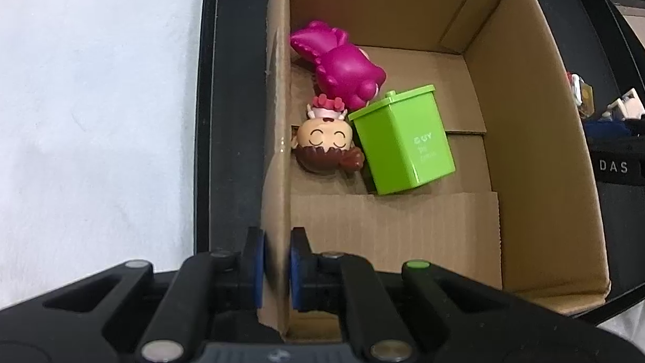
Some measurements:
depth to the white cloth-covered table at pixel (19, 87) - 26.0cm
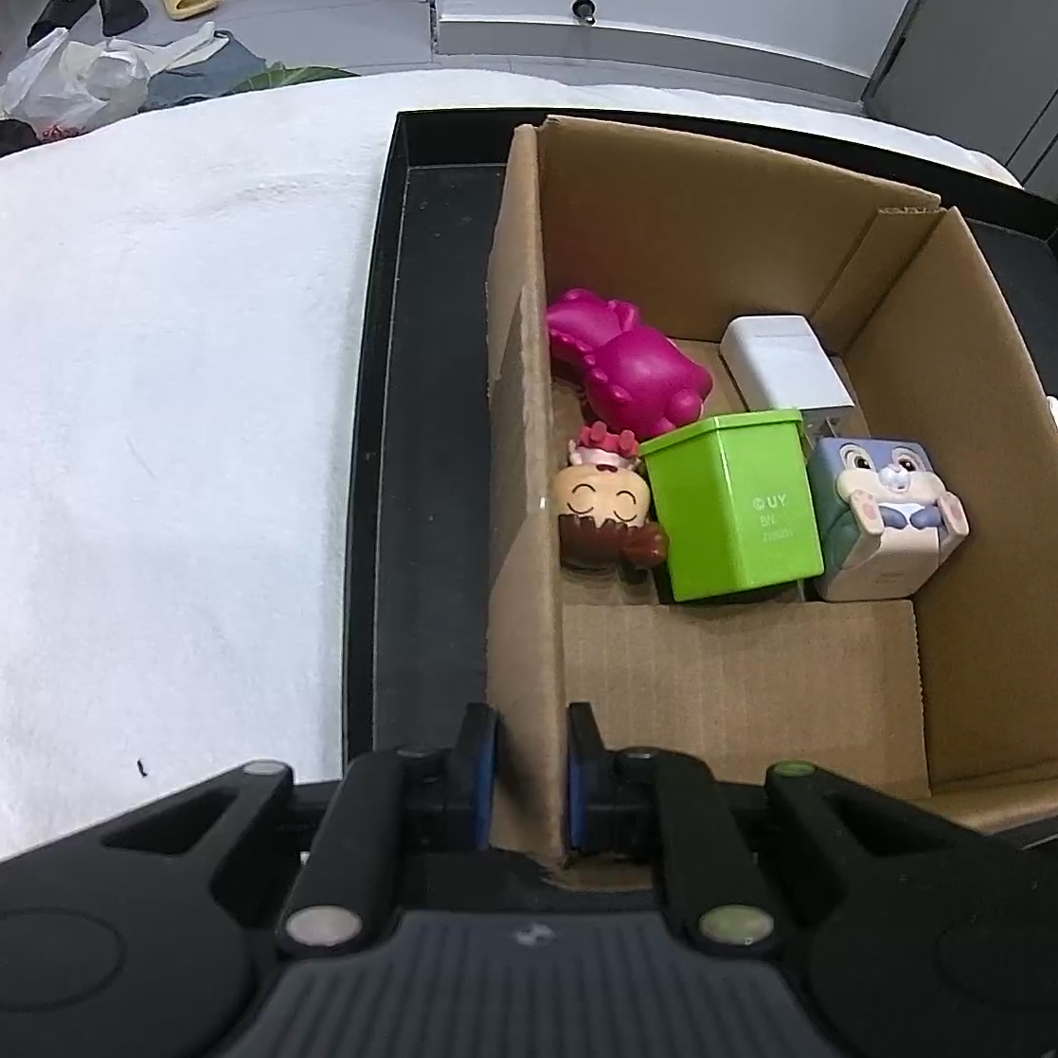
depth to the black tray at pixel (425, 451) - 25.3cm
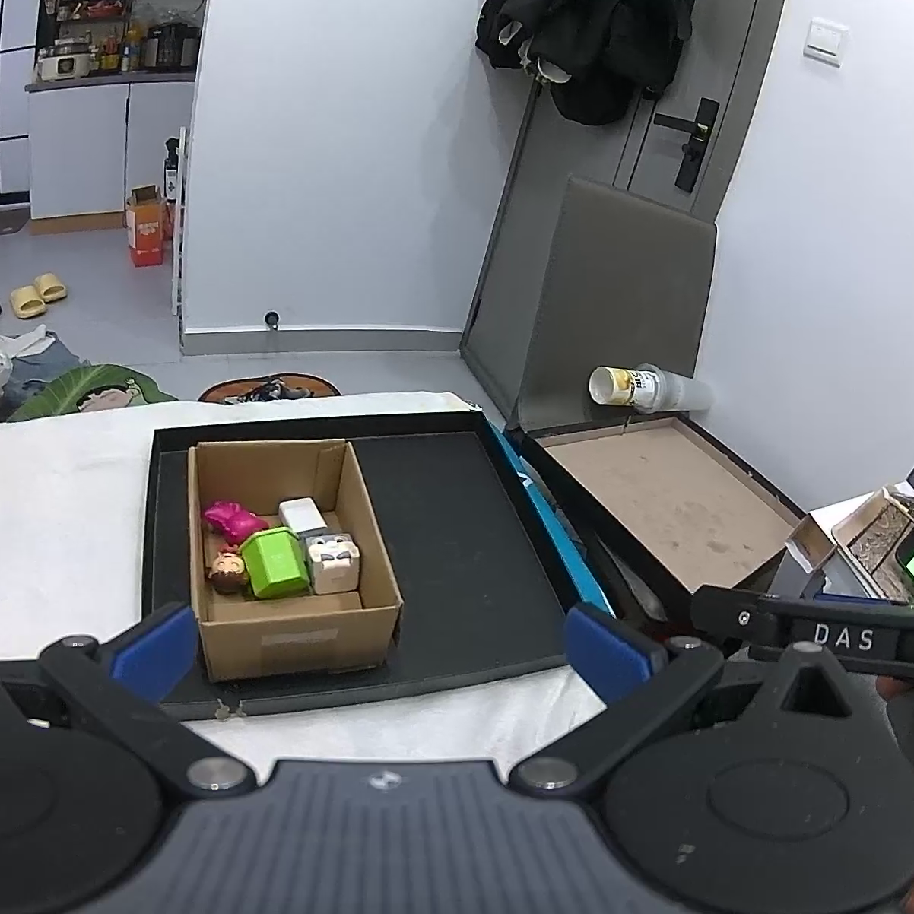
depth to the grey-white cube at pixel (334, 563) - 50.3cm
